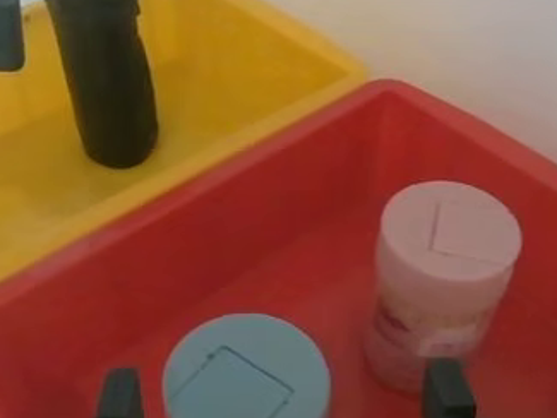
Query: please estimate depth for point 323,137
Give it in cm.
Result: 31 cm.
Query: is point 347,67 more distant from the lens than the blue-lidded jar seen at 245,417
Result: Yes.
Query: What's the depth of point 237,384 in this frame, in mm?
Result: 196 mm.
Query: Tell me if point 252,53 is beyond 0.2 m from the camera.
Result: Yes.
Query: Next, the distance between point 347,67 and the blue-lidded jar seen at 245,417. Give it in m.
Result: 0.21 m.
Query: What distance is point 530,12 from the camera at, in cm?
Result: 35 cm.
